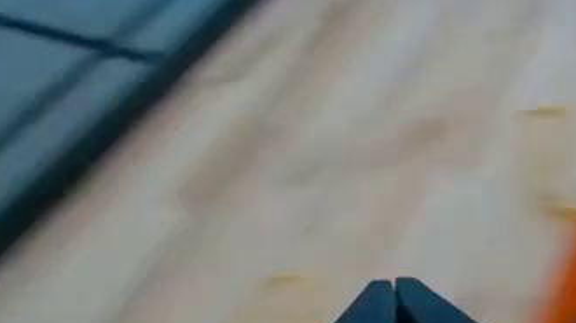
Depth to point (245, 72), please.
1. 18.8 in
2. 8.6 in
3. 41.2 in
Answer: 1. 18.8 in
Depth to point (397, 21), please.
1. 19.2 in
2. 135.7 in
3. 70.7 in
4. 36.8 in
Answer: 1. 19.2 in
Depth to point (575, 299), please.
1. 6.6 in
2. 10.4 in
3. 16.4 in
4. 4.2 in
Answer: 2. 10.4 in
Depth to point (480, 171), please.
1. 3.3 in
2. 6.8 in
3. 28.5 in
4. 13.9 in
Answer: 4. 13.9 in
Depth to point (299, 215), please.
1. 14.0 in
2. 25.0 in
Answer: 1. 14.0 in
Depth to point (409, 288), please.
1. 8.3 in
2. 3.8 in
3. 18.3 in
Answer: 2. 3.8 in
